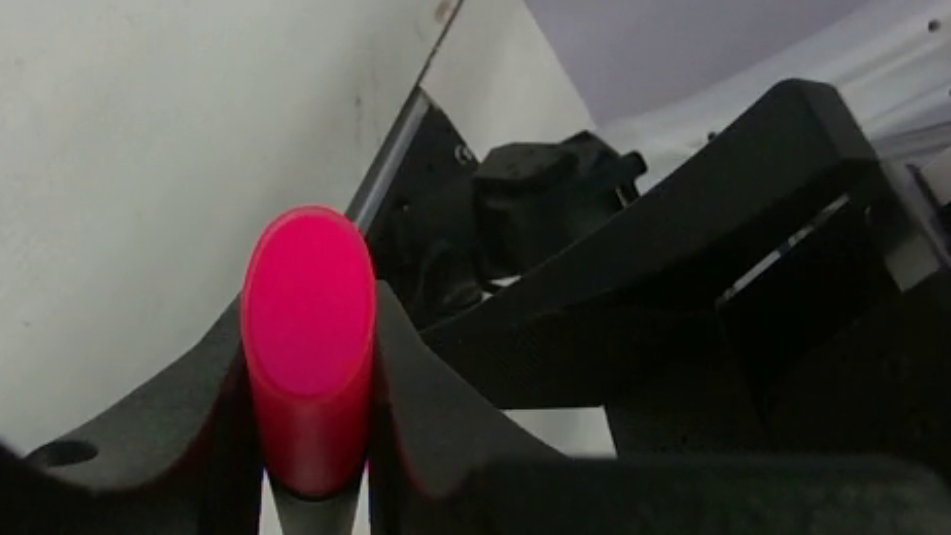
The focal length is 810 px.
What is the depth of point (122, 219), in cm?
35.3
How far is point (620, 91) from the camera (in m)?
0.711
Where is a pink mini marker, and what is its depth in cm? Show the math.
Pixel: (309, 289)
Endpoints: (245, 353), (371, 353)
Size in the image = 371 - 245 = 126 px
Real size: about 1.4 cm
Depth = focal length * real size / size in the image = 810 * 1.4 / 126 = 9.0 cm
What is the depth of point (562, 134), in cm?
68.7
